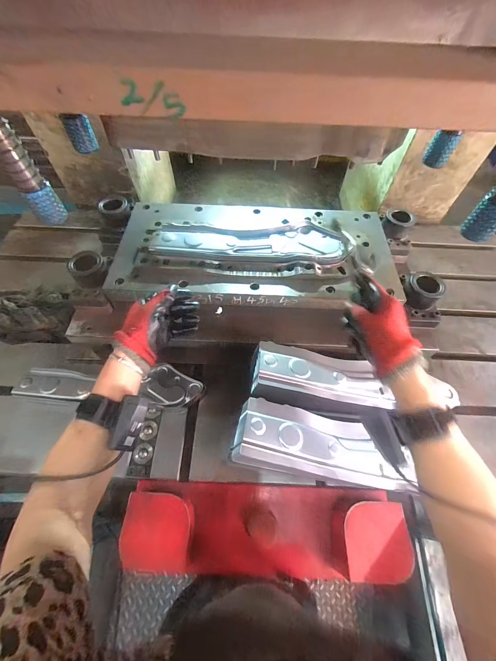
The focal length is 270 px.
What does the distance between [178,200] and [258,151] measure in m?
1.16

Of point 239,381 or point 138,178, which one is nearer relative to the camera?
point 239,381

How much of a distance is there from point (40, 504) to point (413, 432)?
437 mm

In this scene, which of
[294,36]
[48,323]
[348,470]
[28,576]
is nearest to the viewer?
[28,576]

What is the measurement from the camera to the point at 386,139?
1.286ft

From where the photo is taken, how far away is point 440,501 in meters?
0.31

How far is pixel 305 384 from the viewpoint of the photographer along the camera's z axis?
523 mm

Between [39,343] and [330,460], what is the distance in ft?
2.50

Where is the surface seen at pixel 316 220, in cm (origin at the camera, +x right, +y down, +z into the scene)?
(16.6, -27.0, 66.4)

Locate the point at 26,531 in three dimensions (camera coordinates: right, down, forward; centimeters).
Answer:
(-24.4, 22.0, 29.8)

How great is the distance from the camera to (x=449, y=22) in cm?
24.4

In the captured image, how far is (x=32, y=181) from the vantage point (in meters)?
0.41

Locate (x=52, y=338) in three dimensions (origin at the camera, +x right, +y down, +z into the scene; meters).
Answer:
(-0.557, 0.024, 0.774)

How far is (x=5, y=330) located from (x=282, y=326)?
74.6 cm

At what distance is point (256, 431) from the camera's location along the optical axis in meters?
0.45

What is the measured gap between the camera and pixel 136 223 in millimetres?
638

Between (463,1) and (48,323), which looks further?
(48,323)

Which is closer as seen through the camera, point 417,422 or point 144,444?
point 417,422

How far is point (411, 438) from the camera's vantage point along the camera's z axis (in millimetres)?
322

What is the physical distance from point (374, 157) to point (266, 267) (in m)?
0.26

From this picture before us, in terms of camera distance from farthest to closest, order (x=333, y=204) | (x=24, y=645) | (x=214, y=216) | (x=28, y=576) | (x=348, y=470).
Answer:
(x=333, y=204)
(x=214, y=216)
(x=348, y=470)
(x=28, y=576)
(x=24, y=645)

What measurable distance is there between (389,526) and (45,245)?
1394mm

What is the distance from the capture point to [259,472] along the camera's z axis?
1.959 feet
